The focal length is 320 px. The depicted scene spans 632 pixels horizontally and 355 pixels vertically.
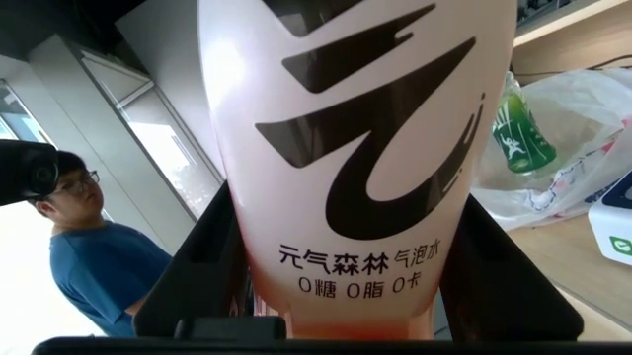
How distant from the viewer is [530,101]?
527mm

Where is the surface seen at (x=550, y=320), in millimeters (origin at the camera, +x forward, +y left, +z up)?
(64, -48, -29)

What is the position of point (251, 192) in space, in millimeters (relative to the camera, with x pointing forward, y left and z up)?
(69, 13, -3)

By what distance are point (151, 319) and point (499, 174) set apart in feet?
2.020

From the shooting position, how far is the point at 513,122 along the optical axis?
497 mm

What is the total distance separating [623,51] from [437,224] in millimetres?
864

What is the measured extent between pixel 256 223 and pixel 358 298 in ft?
0.098

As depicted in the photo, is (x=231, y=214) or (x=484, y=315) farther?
(x=231, y=214)

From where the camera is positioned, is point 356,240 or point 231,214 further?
point 231,214

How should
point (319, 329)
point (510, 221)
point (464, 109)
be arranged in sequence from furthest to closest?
1. point (510, 221)
2. point (319, 329)
3. point (464, 109)

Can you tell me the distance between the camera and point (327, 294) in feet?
0.247

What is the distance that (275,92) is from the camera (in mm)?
55

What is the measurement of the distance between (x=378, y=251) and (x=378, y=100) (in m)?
0.033

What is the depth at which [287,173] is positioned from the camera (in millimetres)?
62

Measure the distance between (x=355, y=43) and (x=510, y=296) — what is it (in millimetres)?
62

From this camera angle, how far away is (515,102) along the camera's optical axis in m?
0.491

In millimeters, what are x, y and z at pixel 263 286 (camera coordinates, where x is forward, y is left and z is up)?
(85, 13, -29)

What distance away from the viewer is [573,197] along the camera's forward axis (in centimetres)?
37.5

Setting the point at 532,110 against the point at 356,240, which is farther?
the point at 532,110

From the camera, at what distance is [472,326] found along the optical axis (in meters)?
0.074

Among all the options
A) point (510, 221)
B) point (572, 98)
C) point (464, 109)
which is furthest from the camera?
point (572, 98)

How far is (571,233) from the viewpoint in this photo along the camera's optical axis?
352 millimetres

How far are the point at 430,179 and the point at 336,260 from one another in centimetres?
2.6
